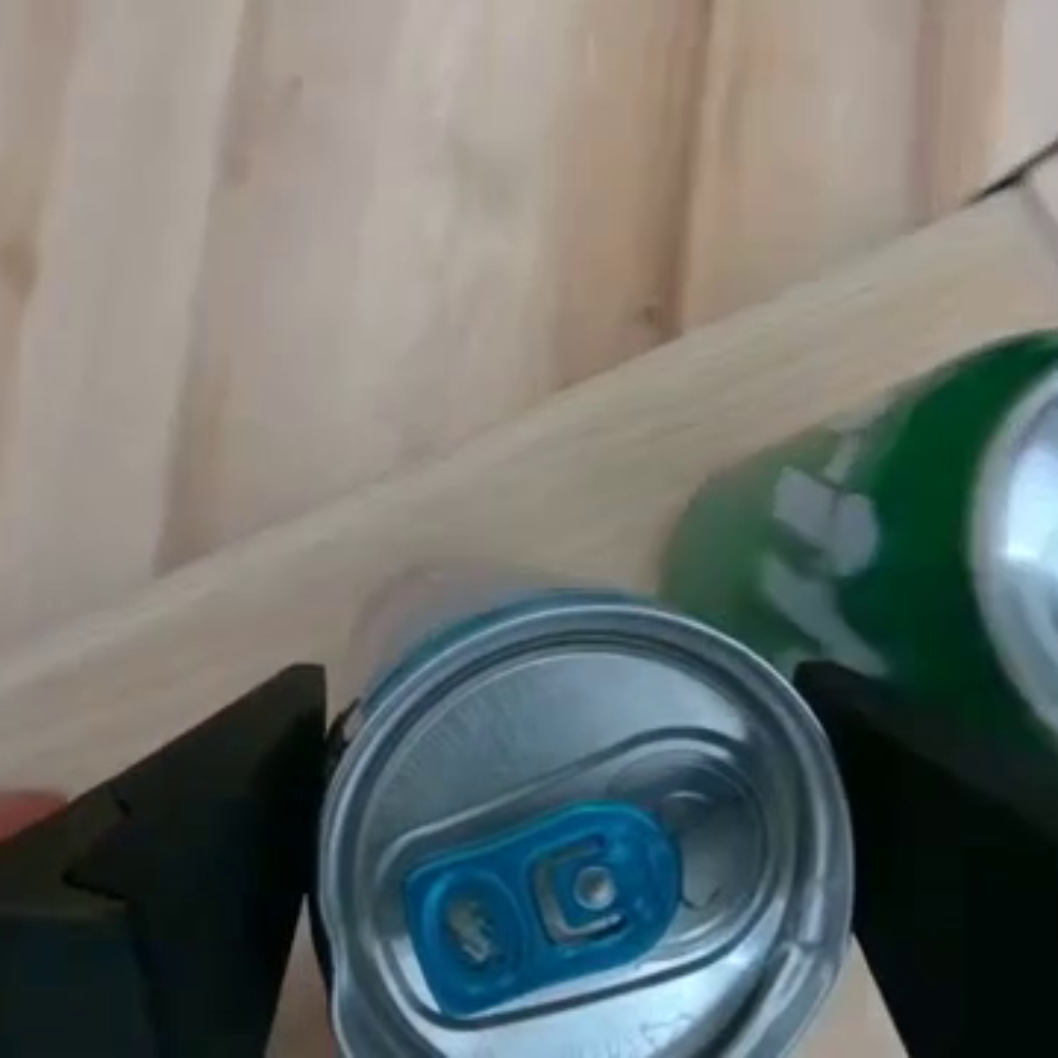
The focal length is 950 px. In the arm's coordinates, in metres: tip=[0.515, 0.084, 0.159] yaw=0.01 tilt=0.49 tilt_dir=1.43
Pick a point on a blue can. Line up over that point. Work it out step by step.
Blue can: pixel (580, 862)
Spot straight below the gripper: (578, 695)
Offset right in the picture ≈ -0.004 m
Offset up in the picture ≈ -0.014 m
Picture right, in the arm's axes = (cos(yaw), sin(yaw)) = (cos(0.01), sin(0.01)) = (1.000, 0.010)
Picture up, in the arm's axes = (-sin(yaw), cos(yaw)) = (-0.010, 1.000)
Move = offset right × picture right + offset up × picture up = -0.004 × (1.000, 0.010) + (-0.014) × (-0.010, 1.000) = (-0.004, -0.014) m
New position = tip + move = (0.515, 0.084) + (-0.004, -0.014) = (0.511, 0.070) m
Length of the move = √((-0.004)² + (-0.014)²) = 0.015 m
Lined up before the move (within 0.02 m)? 0.015 < 0.02, so yes
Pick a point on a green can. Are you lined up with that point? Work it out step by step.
Green can: pixel (1035, 559)
Spot straight below the gripper: (578, 695)
Offset right in the picture ≈ 0.051 m
Offset up in the picture ≈ 0.015 m
Picture right, in the arm's axes = (cos(yaw), sin(yaw)) = (cos(0.01), sin(0.01)) = (1.000, 0.010)
Picture up, in the arm's axes = (-sin(yaw), cos(yaw)) = (-0.010, 1.000)
Move = offset right × picture right + offset up × picture up = 0.051 × (1.000, 0.010) + 0.015 × (-0.010, 1.000) = (0.051, 0.016) m
New position = tip + move = (0.515, 0.084) + (0.051, 0.016) = (0.566, 0.100) m
Length of the move = √(0.051² + 0.016²) = 0.053 m
Lined up (within 0.02 m)? 0.053 ≥ 0.02, so no
